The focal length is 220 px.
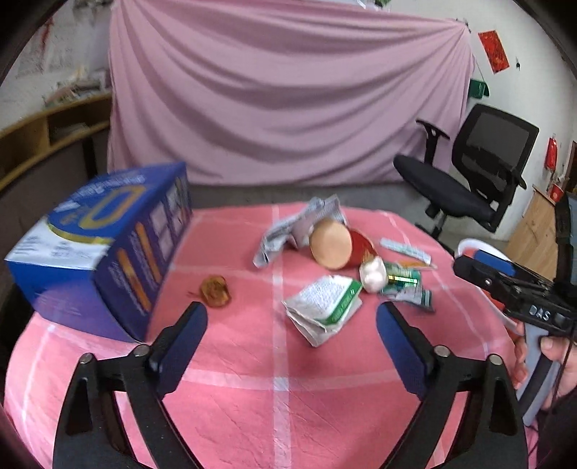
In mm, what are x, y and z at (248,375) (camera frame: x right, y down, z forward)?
(-26, 85, 123)

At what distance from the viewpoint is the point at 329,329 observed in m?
0.15

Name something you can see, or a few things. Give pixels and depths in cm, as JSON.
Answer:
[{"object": "folded green-and-white packet", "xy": [324, 302], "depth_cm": 17.6}, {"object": "small brown scrap", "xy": [215, 286], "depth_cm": 17.8}, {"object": "black office chair", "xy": [468, 172], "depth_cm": 81.7}, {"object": "blue carton", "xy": [100, 245], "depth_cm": 9.4}, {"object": "white wad", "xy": [373, 276], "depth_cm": 20.9}, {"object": "red paper cup", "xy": [331, 245], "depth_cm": 22.0}]

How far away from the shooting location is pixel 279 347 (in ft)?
0.47

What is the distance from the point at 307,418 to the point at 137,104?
1124 millimetres

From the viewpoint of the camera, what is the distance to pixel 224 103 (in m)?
0.77

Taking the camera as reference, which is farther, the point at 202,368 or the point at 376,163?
the point at 376,163

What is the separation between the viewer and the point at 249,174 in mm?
978

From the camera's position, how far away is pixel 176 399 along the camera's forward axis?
99 millimetres

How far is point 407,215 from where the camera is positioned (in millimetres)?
1308

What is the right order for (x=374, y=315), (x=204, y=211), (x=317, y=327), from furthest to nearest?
(x=204, y=211)
(x=374, y=315)
(x=317, y=327)

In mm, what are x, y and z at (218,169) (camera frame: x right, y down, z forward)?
(-323, -339, 934)

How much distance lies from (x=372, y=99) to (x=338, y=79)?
191 millimetres

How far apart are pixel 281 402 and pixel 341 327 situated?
0.08 meters

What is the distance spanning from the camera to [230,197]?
1137 mm

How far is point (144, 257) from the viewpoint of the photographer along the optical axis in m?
0.14

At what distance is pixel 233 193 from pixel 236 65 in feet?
2.14

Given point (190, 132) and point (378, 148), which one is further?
point (378, 148)
